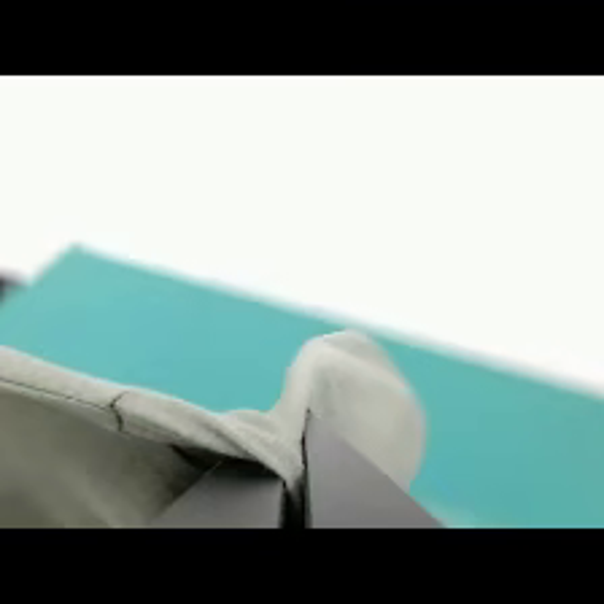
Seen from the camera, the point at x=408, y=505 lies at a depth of 0.11 m.
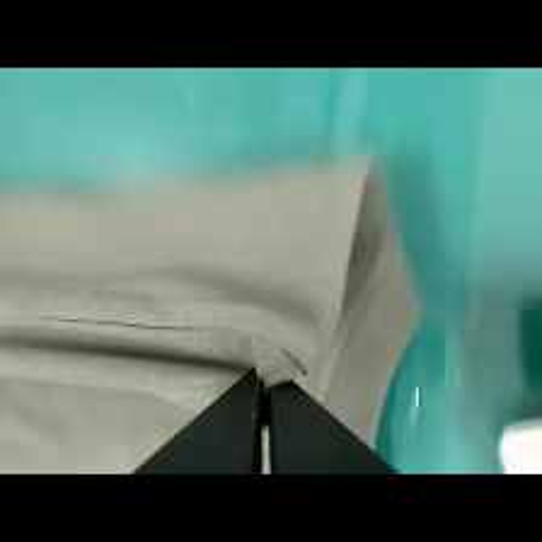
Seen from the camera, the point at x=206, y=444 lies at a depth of 0.12 m.
